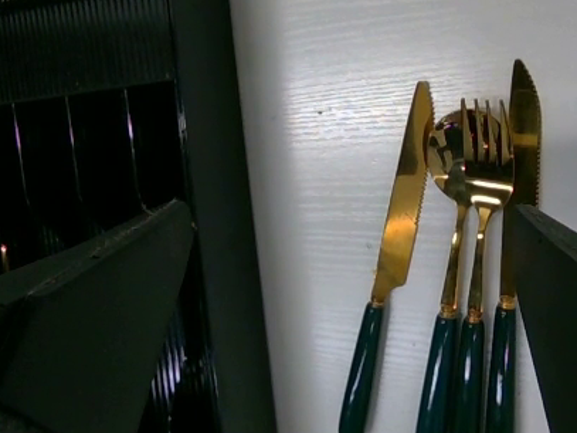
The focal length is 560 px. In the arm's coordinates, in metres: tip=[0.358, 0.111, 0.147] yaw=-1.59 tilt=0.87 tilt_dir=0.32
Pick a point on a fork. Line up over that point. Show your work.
Fork: at (489, 154)
Spot straight below the gripper: (449, 169)
Offset right in the picture ≈ 0.018 m
Offset up in the picture ≈ 0.007 m
Picture right, in the arm's axes = (cos(yaw), sin(yaw)) = (cos(-1.59), sin(-1.59)) = (-0.019, -1.000)
Picture up, in the arm's axes = (-sin(yaw), cos(yaw)) = (1.000, -0.019)
Move = offset right × picture right + offset up × picture up = 0.018 × (-0.019, -1.000) + 0.007 × (1.000, -0.019) = (0.007, -0.018) m
Goal = tip + move = (0.358, 0.111) + (0.007, -0.018) = (0.365, 0.093) m
Distance to move = √(0.007² + (-0.018)²) = 0.019 m
Lined up before the move (within 0.02 m)? 0.019 < 0.02, so yes
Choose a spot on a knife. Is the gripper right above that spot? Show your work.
Knife: at (404, 207)
Spot straight below the gripper: (449, 169)
Offset right in the picture ≈ -0.026 m
Offset up in the picture ≈ -0.022 m
Picture right, in the arm's axes = (cos(yaw), sin(yaw)) = (cos(-1.59), sin(-1.59)) = (-0.019, -1.000)
Picture up, in the arm's axes = (-sin(yaw), cos(yaw)) = (1.000, -0.019)
Move = offset right × picture right + offset up × picture up = -0.026 × (-0.019, -1.000) + (-0.022) × (1.000, -0.019) = (-0.022, 0.026) m
Goal = tip + move = (0.358, 0.111) + (-0.022, 0.026) = (0.336, 0.137) m
Distance to move = √((-0.022)² + 0.026²) = 0.034 m
Lined up (within 0.02 m)? 0.034 ≥ 0.02, so no
